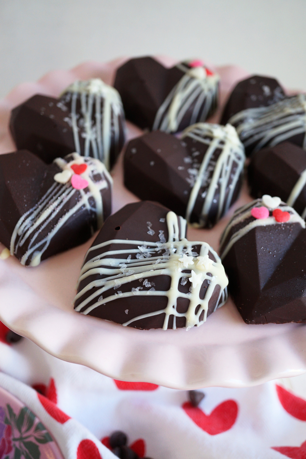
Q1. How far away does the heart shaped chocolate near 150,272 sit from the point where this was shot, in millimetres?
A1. roughly 250 millimetres

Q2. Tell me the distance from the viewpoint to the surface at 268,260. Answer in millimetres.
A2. roughly 263 millimetres

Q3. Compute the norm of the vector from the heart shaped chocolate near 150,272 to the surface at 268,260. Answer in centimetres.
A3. roughly 5.5 centimetres

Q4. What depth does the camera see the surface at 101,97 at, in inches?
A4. roughly 12.9 inches

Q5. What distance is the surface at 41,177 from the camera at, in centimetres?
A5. roughly 29.0 centimetres

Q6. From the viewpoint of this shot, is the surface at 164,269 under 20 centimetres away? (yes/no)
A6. no

